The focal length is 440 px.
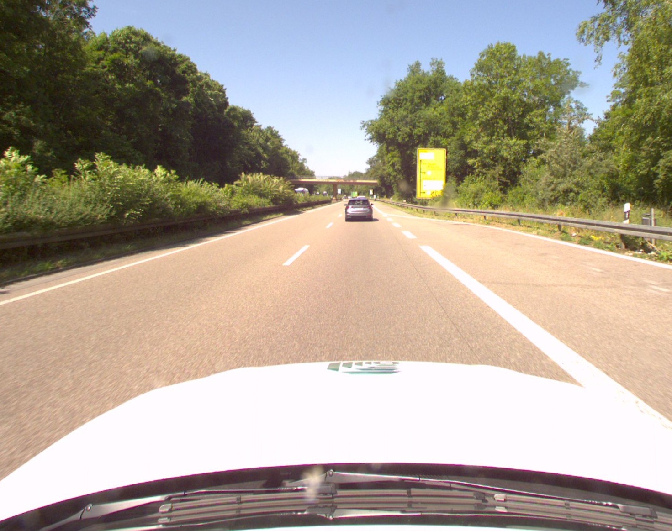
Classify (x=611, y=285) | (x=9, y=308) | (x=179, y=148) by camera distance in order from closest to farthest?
(x=9, y=308) < (x=611, y=285) < (x=179, y=148)

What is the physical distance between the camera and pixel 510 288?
23.6ft

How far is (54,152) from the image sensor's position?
29925 mm

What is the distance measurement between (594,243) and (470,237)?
158 inches

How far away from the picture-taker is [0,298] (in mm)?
7216

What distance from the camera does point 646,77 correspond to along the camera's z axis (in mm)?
12724

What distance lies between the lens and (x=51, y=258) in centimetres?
1034

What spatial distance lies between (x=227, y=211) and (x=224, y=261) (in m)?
10.6

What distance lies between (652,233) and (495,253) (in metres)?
3.82

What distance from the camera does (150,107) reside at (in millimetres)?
49589

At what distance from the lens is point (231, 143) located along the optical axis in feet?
241

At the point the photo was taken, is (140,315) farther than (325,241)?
No

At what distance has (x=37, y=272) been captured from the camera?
362 inches

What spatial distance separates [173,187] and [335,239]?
6.03m

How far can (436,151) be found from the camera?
149 feet

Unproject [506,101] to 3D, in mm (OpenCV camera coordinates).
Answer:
(14430, -13649, 35121)

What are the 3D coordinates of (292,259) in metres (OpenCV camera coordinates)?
(-1.05, -0.20, 11.07)

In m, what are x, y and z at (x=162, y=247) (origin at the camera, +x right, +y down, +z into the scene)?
(-5.42, -0.64, 14.30)

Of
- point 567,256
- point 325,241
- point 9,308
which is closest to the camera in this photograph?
point 9,308

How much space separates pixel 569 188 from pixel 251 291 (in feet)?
55.3

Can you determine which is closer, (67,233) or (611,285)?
(611,285)

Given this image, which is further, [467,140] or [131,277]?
[467,140]

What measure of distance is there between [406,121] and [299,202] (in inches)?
593
